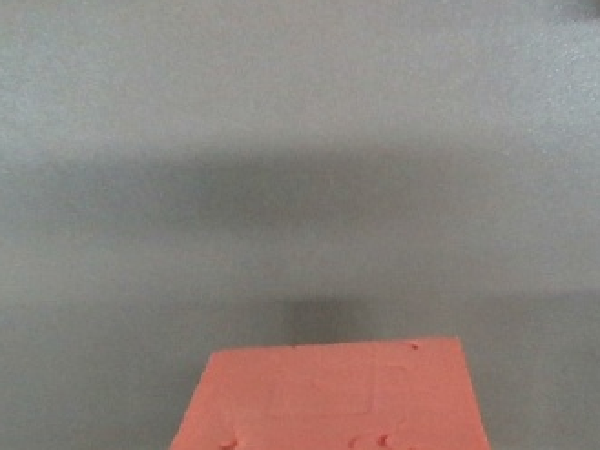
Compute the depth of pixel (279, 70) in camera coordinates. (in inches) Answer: about 10.3 in
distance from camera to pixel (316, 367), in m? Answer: about 0.164 m
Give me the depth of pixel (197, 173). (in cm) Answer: about 27.5 cm
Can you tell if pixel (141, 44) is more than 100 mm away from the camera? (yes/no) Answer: yes
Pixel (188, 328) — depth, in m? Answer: about 0.286 m
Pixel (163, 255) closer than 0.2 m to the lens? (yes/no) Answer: no
